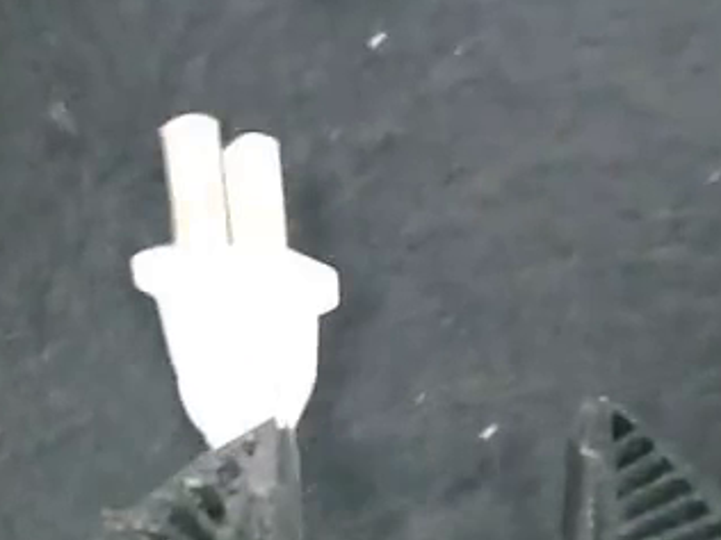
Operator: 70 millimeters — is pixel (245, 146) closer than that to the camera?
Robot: Nope.
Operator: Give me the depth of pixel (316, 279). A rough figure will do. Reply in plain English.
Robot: The range from the camera to pixel (316, 279) is 123 millimeters.
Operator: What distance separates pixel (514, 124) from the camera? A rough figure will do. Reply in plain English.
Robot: The distance from the camera to pixel (514, 124) is 126 millimeters.
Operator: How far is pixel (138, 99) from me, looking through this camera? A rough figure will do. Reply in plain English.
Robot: From the viewpoint of this photo, pixel (138, 99) is 120 millimeters away.
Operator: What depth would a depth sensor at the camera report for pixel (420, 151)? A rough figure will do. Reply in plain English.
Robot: From where the picture was taken, pixel (420, 151) is about 126 millimeters away.
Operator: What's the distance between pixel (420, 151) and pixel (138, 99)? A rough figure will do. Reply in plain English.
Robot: In the real scene, pixel (420, 151) and pixel (138, 99) are separated by 34 millimeters, point to point.
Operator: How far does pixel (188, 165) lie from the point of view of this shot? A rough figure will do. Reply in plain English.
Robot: Pixel (188, 165) appears at a camera distance of 120 millimeters.
